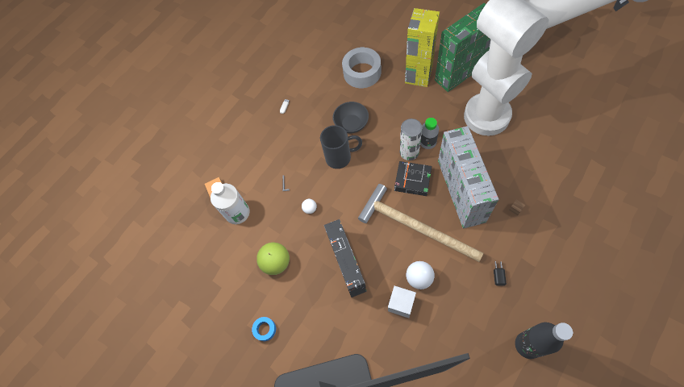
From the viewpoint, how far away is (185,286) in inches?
45.96

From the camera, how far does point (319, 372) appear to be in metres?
1.04

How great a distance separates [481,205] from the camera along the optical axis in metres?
1.03

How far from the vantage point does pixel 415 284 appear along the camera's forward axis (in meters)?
1.06

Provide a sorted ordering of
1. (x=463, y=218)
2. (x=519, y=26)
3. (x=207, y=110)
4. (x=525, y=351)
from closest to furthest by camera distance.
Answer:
(x=519, y=26) → (x=525, y=351) → (x=463, y=218) → (x=207, y=110)

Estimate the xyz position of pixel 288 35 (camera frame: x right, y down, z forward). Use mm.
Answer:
(-175, -515, 1486)

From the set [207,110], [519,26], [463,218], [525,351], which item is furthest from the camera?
[207,110]

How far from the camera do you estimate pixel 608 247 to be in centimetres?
110.8

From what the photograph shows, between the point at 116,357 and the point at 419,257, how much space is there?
78.3 centimetres

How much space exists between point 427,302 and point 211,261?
0.56 m

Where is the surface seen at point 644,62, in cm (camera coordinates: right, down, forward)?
(87.7, -38.0, 131.7)

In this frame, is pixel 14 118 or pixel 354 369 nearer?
pixel 354 369

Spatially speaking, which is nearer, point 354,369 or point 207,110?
point 354,369

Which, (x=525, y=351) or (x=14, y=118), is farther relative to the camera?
(x=14, y=118)

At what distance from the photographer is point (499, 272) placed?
3.582 ft

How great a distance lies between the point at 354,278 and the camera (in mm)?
1043

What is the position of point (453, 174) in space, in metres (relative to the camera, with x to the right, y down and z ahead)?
(0.275, -0.047, 1.120)

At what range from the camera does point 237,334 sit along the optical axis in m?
1.10

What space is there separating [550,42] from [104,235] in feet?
4.63

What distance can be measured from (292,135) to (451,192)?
482 mm

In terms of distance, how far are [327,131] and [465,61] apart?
0.43m

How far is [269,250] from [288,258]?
0.170ft

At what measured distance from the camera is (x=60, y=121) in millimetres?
1427
